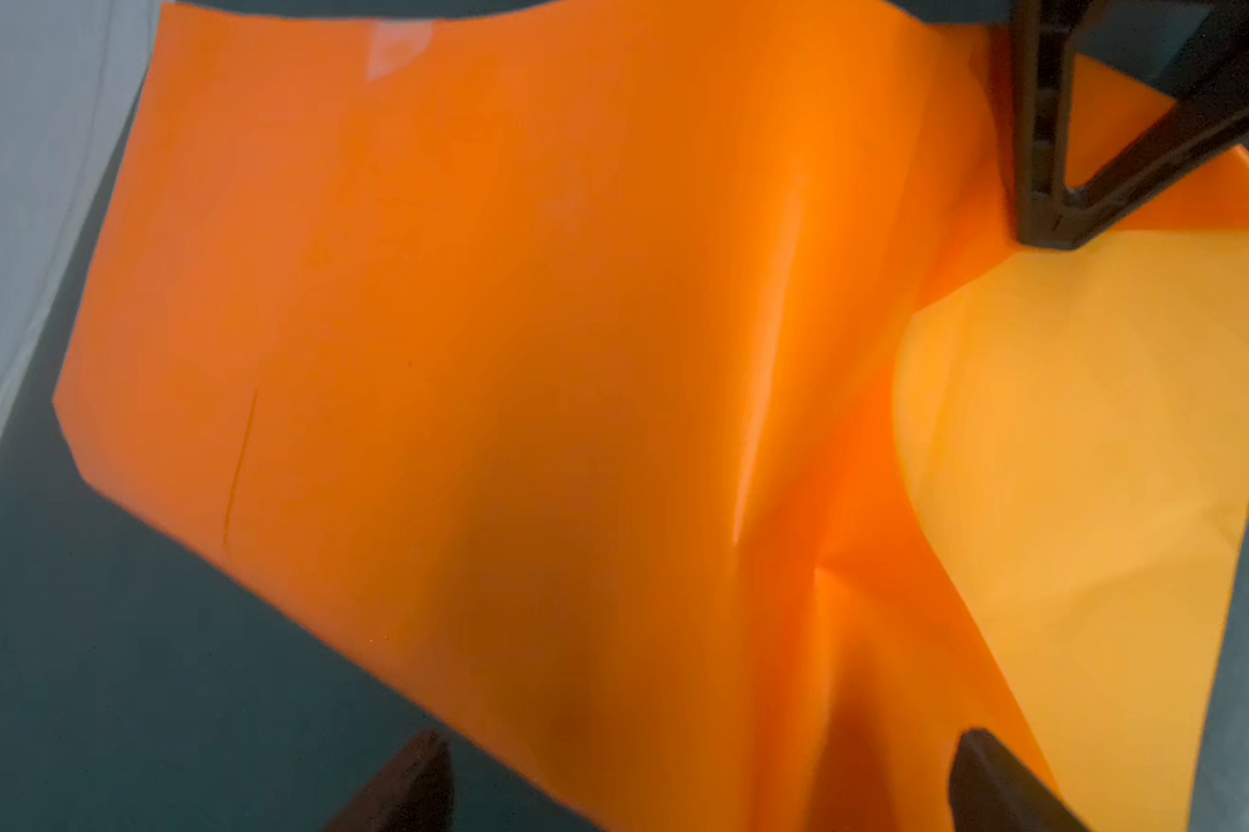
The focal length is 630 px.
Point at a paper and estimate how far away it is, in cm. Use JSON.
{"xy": [491, 310], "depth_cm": 12.7}
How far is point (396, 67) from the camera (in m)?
0.146
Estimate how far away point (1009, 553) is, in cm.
14.5
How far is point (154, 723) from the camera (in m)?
0.246
